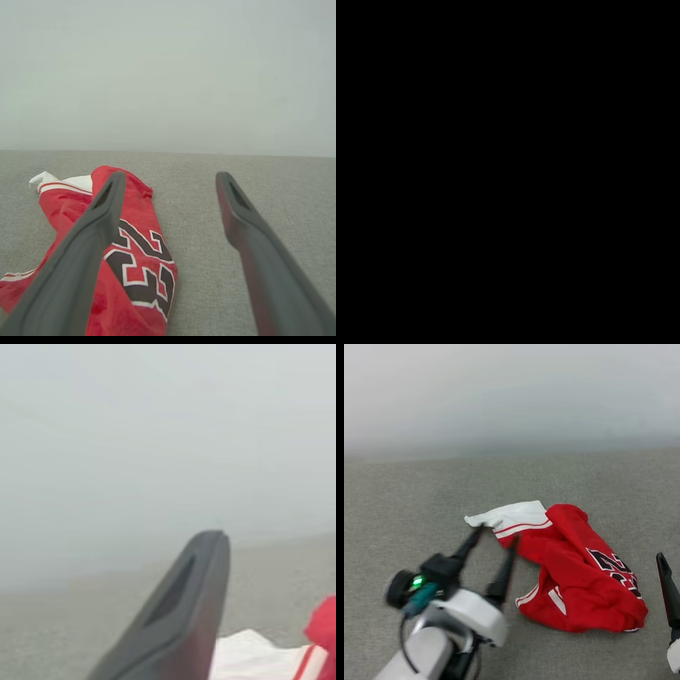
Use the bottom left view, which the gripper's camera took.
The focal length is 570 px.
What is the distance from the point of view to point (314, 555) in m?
0.441

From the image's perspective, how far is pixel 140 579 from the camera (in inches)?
17.15

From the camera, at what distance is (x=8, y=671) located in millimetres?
353

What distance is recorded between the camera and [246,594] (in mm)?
396

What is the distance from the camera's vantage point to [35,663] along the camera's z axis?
1.172 ft
